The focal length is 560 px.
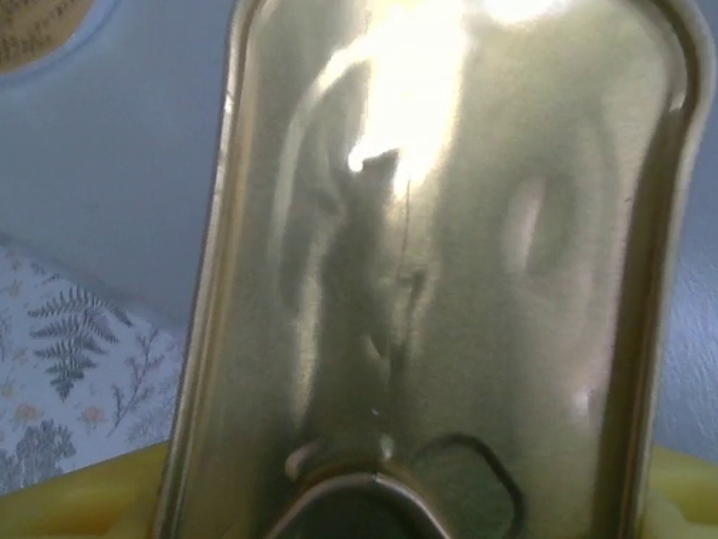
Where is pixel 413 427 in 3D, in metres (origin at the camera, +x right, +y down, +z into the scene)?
(0.007, 0.019, 0.067)

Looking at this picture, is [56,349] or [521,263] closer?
[521,263]

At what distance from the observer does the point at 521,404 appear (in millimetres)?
67

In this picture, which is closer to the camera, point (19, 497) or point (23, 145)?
point (19, 497)

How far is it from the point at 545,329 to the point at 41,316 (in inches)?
21.04

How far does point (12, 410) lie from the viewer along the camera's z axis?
0.479 meters

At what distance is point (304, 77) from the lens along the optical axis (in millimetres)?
70

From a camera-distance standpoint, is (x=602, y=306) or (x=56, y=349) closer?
(x=602, y=306)

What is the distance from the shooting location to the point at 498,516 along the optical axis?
0.066m

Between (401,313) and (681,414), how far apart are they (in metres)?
0.079

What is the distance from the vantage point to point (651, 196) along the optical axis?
2.69 inches

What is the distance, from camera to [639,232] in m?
0.068

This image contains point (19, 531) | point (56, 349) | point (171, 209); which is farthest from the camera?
point (56, 349)

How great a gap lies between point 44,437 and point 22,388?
4.9 centimetres

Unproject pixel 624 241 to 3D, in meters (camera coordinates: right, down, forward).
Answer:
(0.034, -0.004, 0.069)

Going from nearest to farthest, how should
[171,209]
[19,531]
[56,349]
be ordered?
[19,531] → [171,209] → [56,349]

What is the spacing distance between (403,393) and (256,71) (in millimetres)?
44

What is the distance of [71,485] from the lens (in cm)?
7.4

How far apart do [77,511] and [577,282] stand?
71mm

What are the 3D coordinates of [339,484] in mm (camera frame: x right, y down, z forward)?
(-2, 24, 63)

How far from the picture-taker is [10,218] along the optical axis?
5.45 inches

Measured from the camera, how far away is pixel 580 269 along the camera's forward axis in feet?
0.225
